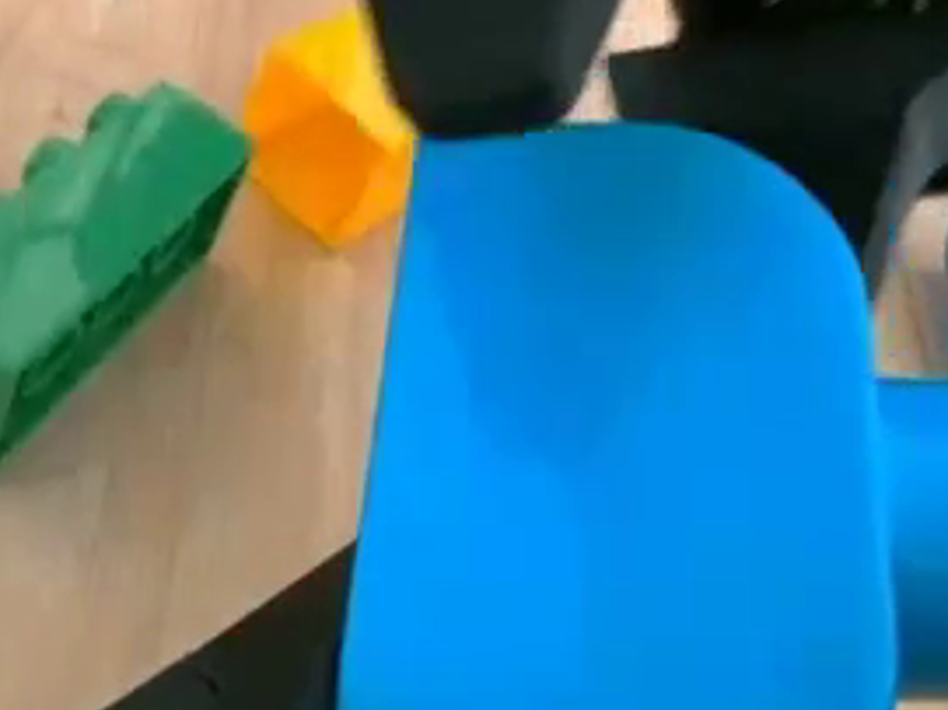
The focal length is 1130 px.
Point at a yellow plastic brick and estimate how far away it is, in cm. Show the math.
Position in the image: (323, 120)
Opposite edges: (286, 38), (365, 233)
Size in pixels = √((365 − 286)² + (233 − 38)²) = 210 px
Actual size ≈ 4.0 cm
Distance from the camera = focal length × actual size ÷ size in pixels = 1130 × 4.0 ÷ 210 = 21.5 cm
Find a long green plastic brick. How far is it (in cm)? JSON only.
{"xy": [12, 306], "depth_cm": 15.3}
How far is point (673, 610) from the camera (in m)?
0.074
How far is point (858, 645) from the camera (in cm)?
7.3
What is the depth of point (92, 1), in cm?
23.1
